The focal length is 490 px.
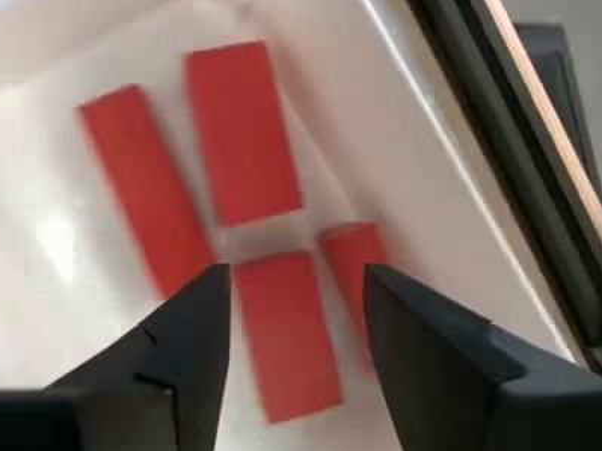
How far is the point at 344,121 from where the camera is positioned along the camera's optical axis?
16.8 cm

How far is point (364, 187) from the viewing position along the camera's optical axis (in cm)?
17.7

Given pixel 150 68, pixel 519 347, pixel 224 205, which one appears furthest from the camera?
pixel 150 68

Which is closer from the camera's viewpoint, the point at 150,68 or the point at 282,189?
the point at 282,189

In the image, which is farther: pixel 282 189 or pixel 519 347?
pixel 282 189

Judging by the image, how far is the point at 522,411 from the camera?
59 millimetres

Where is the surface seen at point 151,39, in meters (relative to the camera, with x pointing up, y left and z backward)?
(0.073, 0.059, -0.186)

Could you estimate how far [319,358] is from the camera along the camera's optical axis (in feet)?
0.604

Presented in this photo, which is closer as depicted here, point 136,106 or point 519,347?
point 519,347

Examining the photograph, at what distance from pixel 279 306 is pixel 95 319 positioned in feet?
0.230

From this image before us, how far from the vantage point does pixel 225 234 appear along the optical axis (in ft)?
0.594

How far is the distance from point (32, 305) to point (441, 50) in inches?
7.72

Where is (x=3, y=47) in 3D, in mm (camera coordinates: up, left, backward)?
(69, 116, -179)

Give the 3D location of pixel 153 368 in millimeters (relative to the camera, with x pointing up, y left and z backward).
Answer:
(-18, 19, -61)

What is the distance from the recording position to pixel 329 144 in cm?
18.1

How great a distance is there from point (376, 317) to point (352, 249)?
0.077 metres

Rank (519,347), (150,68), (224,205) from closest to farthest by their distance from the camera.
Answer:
(519,347) < (224,205) < (150,68)

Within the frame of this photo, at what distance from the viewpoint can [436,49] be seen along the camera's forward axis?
21.2 centimetres

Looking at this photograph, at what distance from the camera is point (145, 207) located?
171mm

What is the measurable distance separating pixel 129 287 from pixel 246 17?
0.375 feet

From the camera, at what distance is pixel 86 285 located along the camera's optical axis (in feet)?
0.593

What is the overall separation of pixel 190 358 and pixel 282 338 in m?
0.118

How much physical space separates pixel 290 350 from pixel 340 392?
0.025 metres
